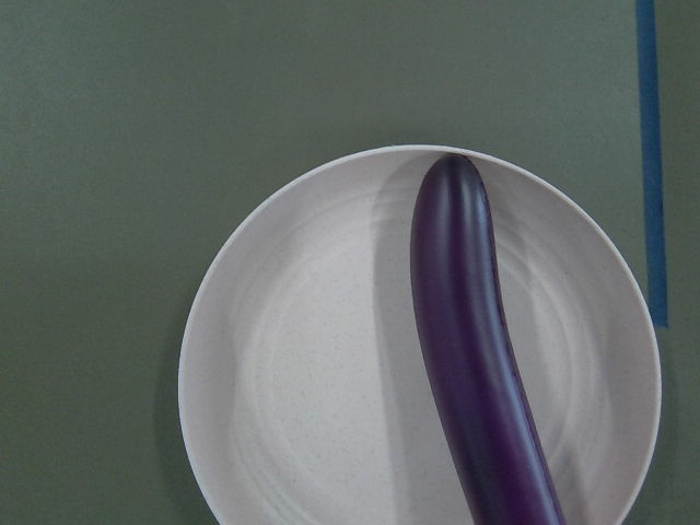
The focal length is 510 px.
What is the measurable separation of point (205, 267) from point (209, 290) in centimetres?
3.3

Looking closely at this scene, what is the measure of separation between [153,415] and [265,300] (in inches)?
3.31

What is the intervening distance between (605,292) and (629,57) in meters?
0.141

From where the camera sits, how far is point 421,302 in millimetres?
237

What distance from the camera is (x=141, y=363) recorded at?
271 mm

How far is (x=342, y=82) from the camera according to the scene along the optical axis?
0.288 m

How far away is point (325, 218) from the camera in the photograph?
27.0 cm

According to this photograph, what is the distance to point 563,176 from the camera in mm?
285

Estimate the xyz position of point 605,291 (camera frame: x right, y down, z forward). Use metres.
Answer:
(0.129, 0.013, 0.258)

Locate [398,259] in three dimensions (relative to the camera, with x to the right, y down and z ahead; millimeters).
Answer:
(26, -3, 275)

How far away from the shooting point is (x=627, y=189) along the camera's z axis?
0.933ft

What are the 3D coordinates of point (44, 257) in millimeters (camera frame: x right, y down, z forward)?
(-167, -4, 276)

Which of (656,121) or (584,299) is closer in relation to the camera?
(584,299)

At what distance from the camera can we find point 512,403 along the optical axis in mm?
219

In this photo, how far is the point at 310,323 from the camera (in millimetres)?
271

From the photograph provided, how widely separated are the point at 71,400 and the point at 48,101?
167mm

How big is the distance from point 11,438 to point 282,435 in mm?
143

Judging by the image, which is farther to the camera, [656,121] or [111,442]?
[656,121]

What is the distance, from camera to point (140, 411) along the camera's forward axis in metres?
0.268

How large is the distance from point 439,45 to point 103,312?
23.9 centimetres

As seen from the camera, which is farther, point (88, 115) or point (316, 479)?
point (88, 115)
